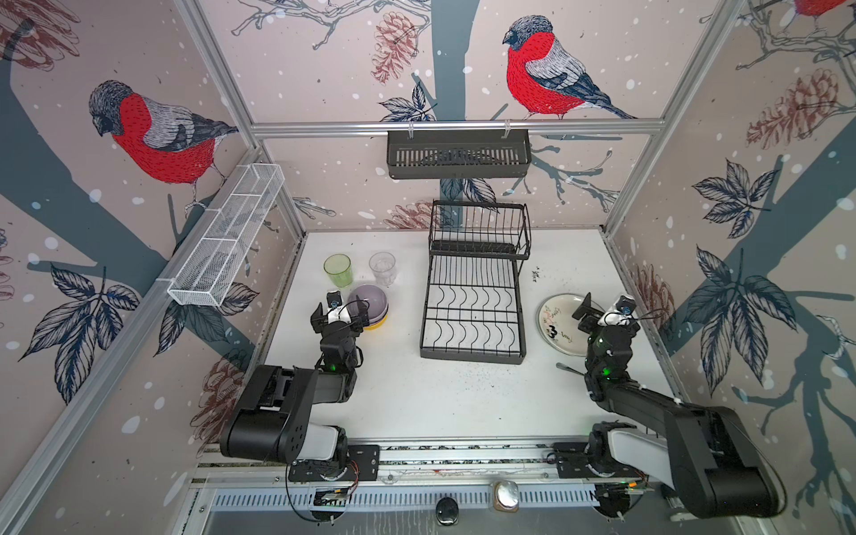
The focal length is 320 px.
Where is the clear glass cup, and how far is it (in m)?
(382, 265), 1.091 m
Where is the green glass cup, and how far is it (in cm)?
(338, 267), 101.9 cm
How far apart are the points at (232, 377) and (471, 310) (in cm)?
68.9
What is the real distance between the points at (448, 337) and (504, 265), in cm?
32.1
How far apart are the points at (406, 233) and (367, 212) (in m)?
0.17
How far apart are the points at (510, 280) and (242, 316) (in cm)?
81.7
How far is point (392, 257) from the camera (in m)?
1.04
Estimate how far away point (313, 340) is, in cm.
95.5
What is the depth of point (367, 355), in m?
0.92
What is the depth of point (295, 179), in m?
1.08
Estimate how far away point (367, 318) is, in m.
0.85
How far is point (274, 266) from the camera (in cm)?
115.0
